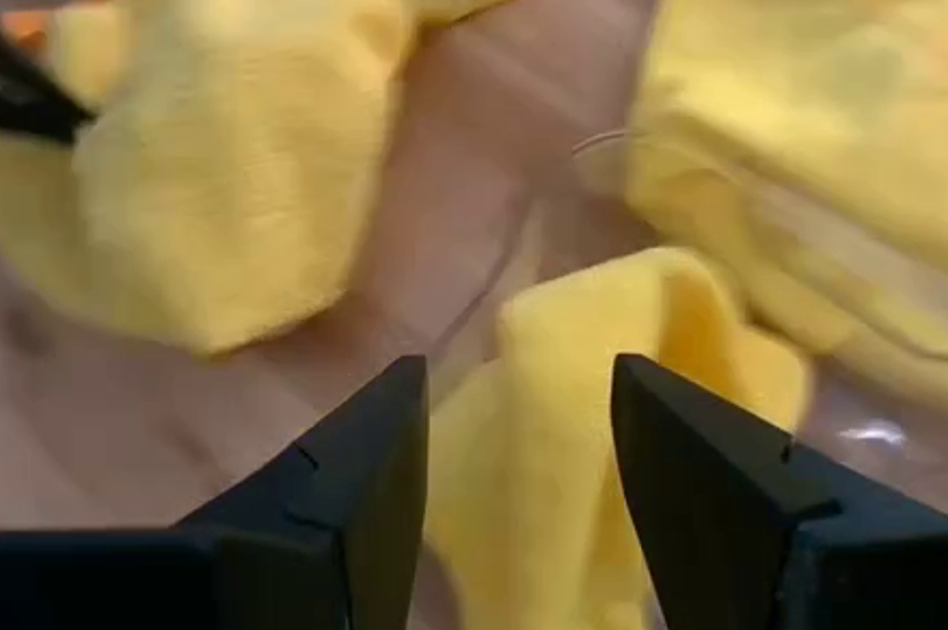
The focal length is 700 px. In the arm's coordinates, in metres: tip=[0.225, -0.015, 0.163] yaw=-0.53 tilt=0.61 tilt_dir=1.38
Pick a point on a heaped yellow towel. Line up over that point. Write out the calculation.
Heaped yellow towel: pixel (530, 531)
Going straight down, the gripper lands at: (570, 397)
Gap right in the image ≈ -0.012 m
Gap up in the image ≈ -0.035 m
Image right, in the arm's axes = (cos(yaw), sin(yaw)) = (cos(-0.53), sin(-0.53)) = (0.863, -0.506)
Image up, in the arm's axes = (-sin(yaw), cos(yaw)) = (0.506, 0.863)
Move = gap right × image right + gap up × image up = -0.012 × (0.863, -0.506) + (-0.035) × (0.506, 0.863) = (-0.028, -0.024) m
Target = tip + move = (0.225, -0.015) + (-0.028, -0.024) = (0.197, -0.039) m
Length of the move = √((-0.028)² + (-0.024)²) = 0.037 m
Lined up before moving (within 0.02 m)? 0.037 ≥ 0.02, so no
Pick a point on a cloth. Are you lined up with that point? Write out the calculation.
Cloth: pixel (836, 83)
Going straight down, the gripper lands at: (570, 397)
Gap right in the image ≈ 0.092 m
Gap up in the image ≈ 0.113 m
Image right, in the arm's axes = (cos(yaw), sin(yaw)) = (cos(-0.53), sin(-0.53)) = (0.863, -0.506)
Image up, in the arm's axes = (-sin(yaw), cos(yaw)) = (0.506, 0.863)
Move = gap right × image right + gap up × image up = 0.092 × (0.863, -0.506) + 0.113 × (0.506, 0.863) = (0.137, 0.051) m
Target = tip + move = (0.225, -0.015) + (0.137, 0.051) = (0.362, 0.036) m
Length of the move = √(0.137² + 0.051²) = 0.146 m
Lined up (within 0.02 m)? 0.146 ≥ 0.02, so no
